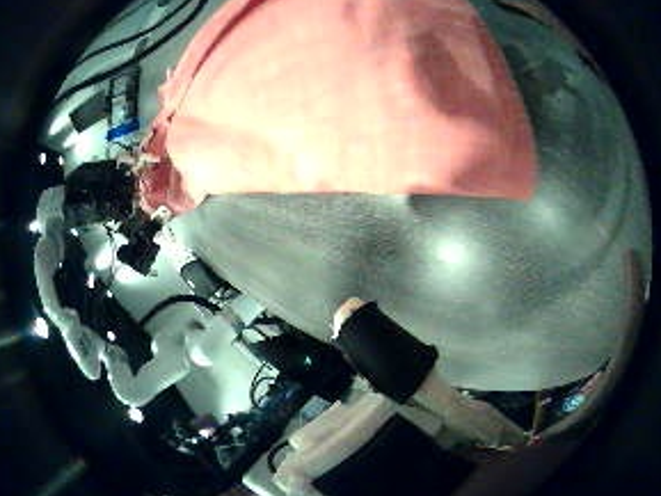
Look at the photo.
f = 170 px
Checking: how far is the spot at pixel (223, 264) from my camera right now? (in inches) Format: JSON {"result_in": 15.6}
Which of these two is further from the camera: the spot at pixel (396, 270), the spot at pixel (399, 170)? Format: JSON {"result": "spot at pixel (396, 270)"}
How much distance separates the camera from the spot at pixel (410, 126)? (in inches) Format: JSON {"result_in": 2.9}
Is the spot at pixel (373, 129) less than 5 in from the camera? Format: JSON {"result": true}
Tell me the distance between the spot at pixel (396, 270) and the spot at pixel (410, 126). (in inches) Format: JSON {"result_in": 4.3}
does the spot at pixel (476, 332) sit closer to the lens than the spot at pixel (245, 309) does
Format: JSON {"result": true}
I need the actual distance from the spot at pixel (373, 129) to the spot at pixel (399, 170), not the on-screen one. (in inches) Format: JSON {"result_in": 1.1}
